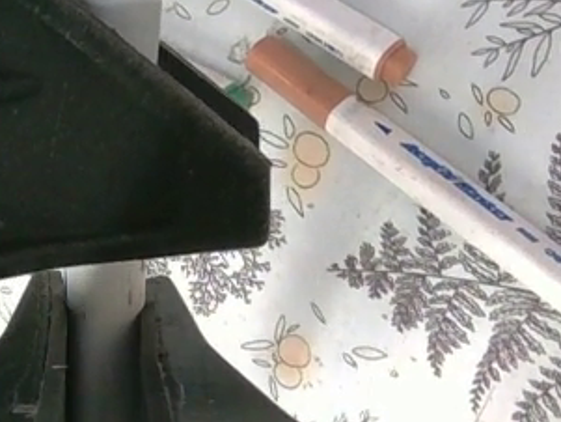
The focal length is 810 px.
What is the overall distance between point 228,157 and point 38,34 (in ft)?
0.094

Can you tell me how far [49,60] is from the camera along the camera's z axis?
0.093 metres

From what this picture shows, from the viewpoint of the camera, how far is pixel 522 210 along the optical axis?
227 millimetres

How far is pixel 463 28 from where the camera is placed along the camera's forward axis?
0.228 m

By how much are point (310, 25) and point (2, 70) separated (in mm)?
147

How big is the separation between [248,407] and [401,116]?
6.24 inches

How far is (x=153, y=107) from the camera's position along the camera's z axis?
0.099 metres

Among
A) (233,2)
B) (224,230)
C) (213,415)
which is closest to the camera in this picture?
(213,415)

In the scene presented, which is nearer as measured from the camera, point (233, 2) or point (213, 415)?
point (213, 415)

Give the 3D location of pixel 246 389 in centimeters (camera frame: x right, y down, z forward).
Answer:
(-0.4, 2.0, 9.3)

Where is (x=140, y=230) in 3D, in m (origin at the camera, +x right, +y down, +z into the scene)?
(-0.018, 0.003, 0.104)

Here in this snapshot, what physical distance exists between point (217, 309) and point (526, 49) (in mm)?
114

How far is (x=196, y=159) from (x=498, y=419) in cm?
15.8

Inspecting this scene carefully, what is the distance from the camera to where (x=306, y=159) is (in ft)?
0.796

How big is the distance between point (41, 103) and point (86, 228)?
0.057ft

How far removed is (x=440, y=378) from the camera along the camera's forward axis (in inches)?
9.26

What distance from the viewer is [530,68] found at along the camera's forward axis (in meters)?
0.224

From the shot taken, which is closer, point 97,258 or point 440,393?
point 97,258

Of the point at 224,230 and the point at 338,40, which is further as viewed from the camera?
the point at 338,40

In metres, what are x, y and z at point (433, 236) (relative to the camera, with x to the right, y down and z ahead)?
(0.040, 0.007, 0.233)

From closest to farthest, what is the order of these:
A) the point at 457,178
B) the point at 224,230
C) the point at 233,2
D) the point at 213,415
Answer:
the point at 213,415, the point at 224,230, the point at 457,178, the point at 233,2

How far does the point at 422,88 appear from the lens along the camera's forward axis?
0.232 metres

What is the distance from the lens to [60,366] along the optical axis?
0.319ft
